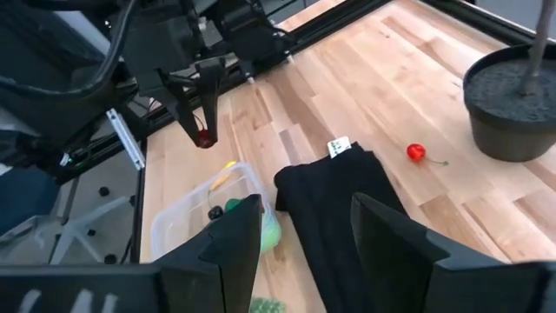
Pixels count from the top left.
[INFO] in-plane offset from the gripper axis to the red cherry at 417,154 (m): right: 0.18, then down: 0.08
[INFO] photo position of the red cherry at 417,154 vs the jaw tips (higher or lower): higher
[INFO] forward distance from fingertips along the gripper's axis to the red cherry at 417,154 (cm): 28
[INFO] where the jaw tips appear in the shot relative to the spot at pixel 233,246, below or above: above
